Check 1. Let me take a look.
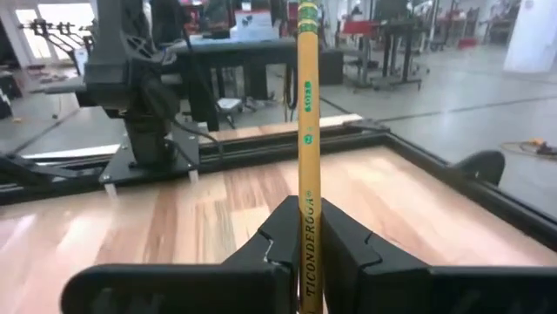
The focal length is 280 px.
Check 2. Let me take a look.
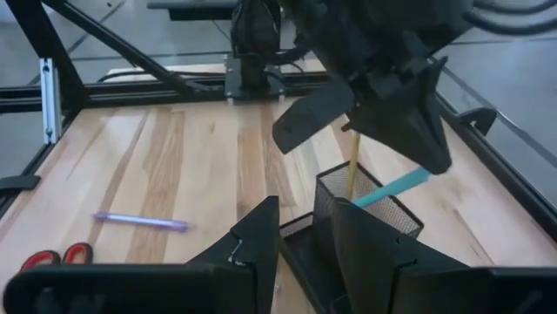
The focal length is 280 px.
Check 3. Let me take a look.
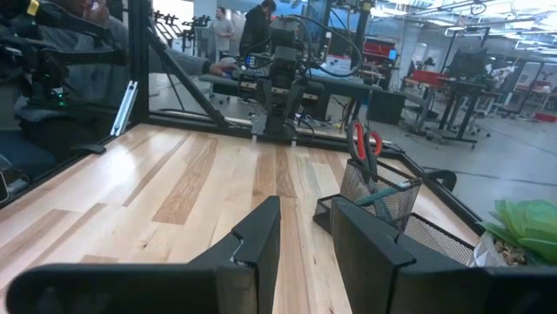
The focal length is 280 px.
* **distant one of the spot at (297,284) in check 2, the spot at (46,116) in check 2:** spot at (46,116) in check 2
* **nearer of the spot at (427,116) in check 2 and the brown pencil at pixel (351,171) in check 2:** spot at (427,116) in check 2
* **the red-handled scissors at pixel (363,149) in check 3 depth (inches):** 17
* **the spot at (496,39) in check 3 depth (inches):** 146
